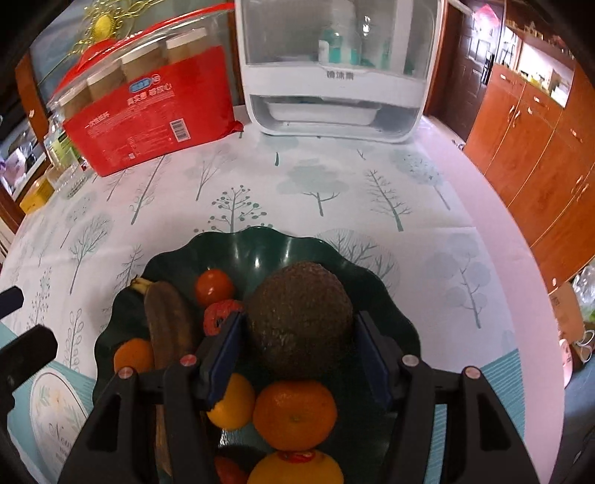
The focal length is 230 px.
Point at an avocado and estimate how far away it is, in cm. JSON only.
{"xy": [300, 311], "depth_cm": 10.6}
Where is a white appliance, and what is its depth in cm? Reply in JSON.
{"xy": [327, 67], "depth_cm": 19.0}
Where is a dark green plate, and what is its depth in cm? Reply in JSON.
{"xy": [251, 254], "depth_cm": 16.8}
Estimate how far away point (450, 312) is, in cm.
15.8
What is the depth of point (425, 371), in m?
0.067
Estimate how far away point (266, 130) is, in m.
0.289
